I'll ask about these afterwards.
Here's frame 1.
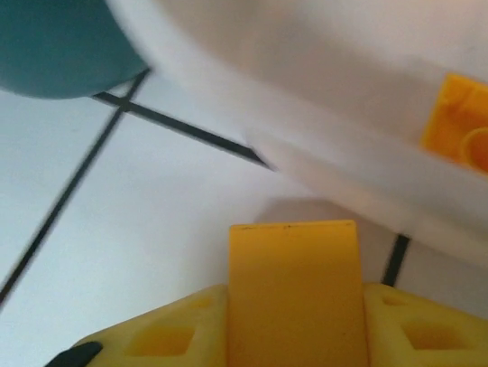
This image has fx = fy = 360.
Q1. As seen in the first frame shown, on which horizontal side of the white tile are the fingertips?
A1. Right.

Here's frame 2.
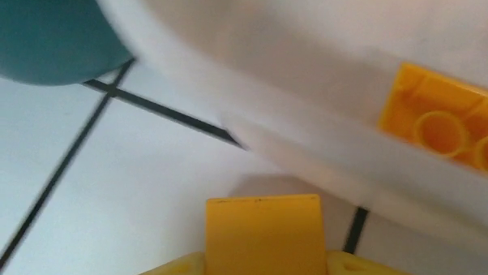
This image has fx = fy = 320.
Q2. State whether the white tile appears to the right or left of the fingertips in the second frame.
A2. Left.

